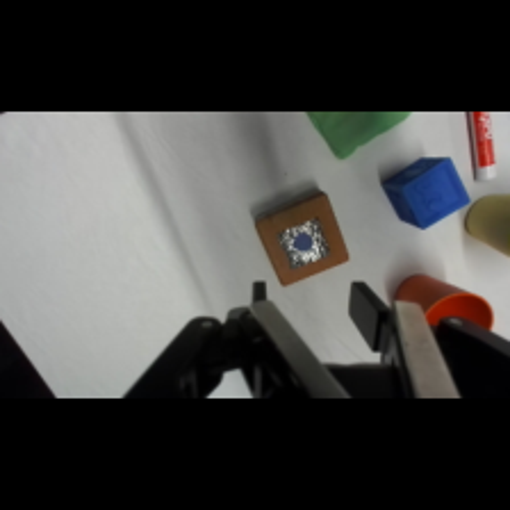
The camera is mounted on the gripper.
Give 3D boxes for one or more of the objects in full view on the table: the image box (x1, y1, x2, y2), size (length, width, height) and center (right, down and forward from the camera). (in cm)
- blue cube: [382, 157, 471, 230], [6.4, 6.3, 4.9], [19.2, -7.3, 32.2] cm

